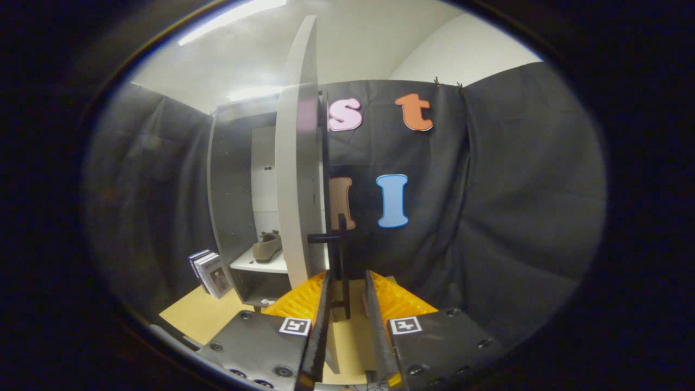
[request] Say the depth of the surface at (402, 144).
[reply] 80.2 centimetres.
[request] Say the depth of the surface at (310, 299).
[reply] 9.6 centimetres.
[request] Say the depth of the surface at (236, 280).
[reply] 49.1 centimetres.
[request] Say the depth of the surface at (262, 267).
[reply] 48.9 centimetres.
